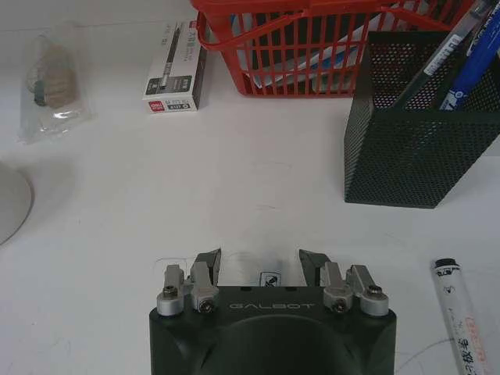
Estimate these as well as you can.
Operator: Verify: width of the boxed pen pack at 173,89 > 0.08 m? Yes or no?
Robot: no
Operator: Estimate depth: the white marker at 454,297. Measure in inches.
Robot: ~7.9 in
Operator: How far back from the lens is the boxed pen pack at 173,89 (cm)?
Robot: ~32.5 cm
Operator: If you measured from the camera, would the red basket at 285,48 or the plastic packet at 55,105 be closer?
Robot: the red basket
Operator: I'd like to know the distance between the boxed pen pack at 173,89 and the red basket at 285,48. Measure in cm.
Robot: ~12.9 cm
